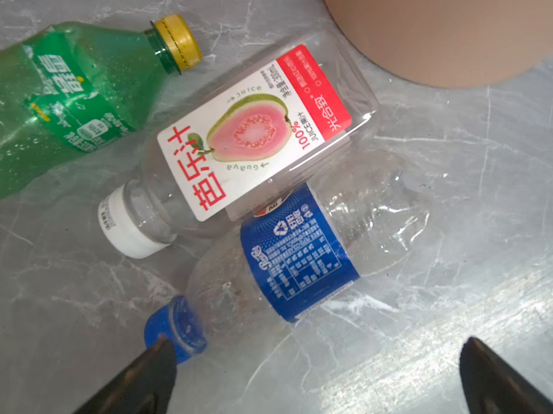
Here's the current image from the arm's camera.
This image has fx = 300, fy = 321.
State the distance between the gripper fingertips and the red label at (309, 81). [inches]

4.7

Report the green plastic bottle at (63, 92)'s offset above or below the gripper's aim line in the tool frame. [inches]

2.4 up

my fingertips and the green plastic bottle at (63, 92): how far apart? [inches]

6.8

